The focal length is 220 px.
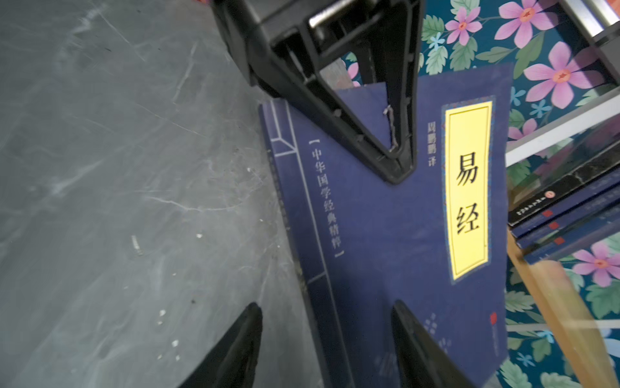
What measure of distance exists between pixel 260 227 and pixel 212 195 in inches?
2.70

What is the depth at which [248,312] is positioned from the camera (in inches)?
3.26

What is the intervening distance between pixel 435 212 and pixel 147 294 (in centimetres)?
24.3

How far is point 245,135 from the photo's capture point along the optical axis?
0.33 m

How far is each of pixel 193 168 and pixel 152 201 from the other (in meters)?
0.06

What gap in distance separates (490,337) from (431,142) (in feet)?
0.47

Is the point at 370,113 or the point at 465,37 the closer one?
the point at 370,113

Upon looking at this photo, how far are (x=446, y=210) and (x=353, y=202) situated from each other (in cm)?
6.7

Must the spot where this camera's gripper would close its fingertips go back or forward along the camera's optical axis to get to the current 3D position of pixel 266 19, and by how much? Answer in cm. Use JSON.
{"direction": "back", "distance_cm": 3.7}

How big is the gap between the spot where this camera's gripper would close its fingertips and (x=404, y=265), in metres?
0.05

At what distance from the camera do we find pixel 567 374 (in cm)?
44.5

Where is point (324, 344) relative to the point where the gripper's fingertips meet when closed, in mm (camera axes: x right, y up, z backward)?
(1, -12, 2)

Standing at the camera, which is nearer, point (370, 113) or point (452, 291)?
point (370, 113)

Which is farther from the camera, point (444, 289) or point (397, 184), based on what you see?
point (444, 289)

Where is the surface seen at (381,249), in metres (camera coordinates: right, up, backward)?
(0.029, -0.029, -0.110)

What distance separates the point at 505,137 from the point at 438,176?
0.169 feet

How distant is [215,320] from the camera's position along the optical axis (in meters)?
0.22

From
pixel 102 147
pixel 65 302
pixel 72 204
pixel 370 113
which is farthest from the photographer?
pixel 102 147

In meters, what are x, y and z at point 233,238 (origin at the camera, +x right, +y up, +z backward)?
(-0.107, -0.056, -0.258)

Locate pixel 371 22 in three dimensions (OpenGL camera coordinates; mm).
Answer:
(16, 53, -75)

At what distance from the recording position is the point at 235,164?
297 millimetres

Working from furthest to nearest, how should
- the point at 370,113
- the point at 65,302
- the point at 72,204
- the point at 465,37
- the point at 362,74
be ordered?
the point at 465,37
the point at 72,204
the point at 65,302
the point at 362,74
the point at 370,113

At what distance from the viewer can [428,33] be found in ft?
1.71

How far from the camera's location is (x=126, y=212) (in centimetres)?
20.6

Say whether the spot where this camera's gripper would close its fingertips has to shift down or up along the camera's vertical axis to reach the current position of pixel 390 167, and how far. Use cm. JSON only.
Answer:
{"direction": "up", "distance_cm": 5.9}

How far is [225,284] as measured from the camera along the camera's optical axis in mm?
234

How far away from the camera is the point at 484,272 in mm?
150
